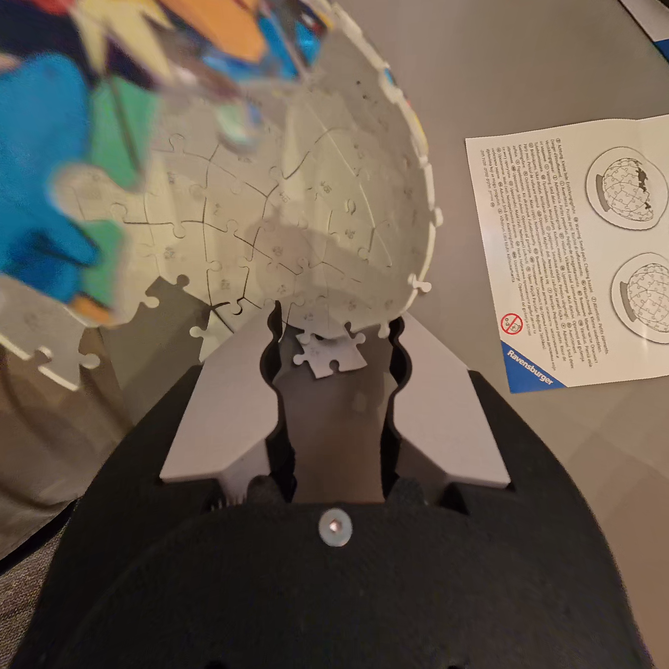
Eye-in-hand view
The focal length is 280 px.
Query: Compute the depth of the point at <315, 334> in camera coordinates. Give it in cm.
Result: Roughly 15.0 centimeters
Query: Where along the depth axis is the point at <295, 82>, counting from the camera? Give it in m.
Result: Roughly 0.062 meters
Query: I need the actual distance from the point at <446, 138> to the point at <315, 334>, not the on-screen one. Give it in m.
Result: Roughly 0.139 meters
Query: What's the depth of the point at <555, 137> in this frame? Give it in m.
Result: Roughly 0.166 meters
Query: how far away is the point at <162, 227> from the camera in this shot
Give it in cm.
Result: Roughly 11.8 centimeters
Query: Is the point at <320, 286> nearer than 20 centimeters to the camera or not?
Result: Yes
